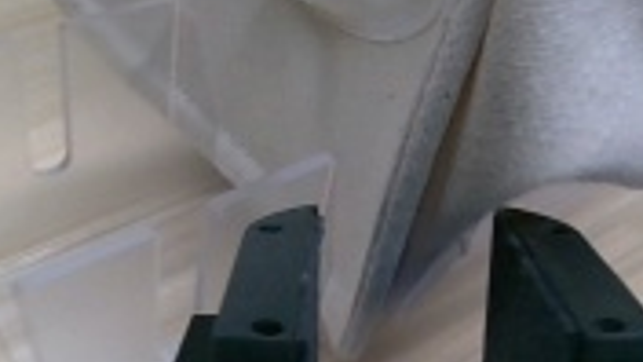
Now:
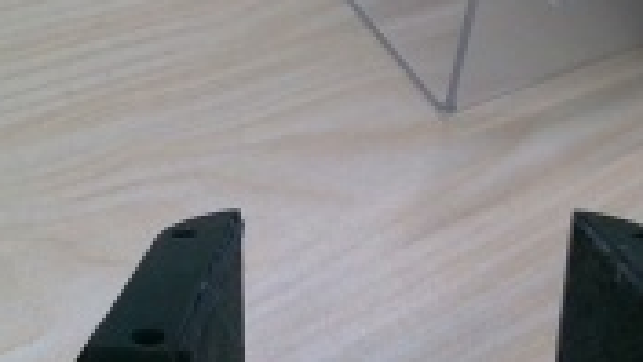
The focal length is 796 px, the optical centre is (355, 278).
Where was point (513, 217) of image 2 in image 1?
out of view
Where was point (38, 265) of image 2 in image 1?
out of view
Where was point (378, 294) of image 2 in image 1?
out of view
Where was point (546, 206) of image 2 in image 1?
out of view
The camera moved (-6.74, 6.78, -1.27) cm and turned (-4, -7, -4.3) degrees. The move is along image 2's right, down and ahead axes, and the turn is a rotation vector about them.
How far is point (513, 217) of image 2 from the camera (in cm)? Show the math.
Same point in image 1: out of view, so can't triangulate
Depth by eye ≈ 18.7 cm
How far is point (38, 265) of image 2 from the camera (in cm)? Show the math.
Same point in image 1: out of view, so can't triangulate
Depth by eye ≈ 16.9 cm
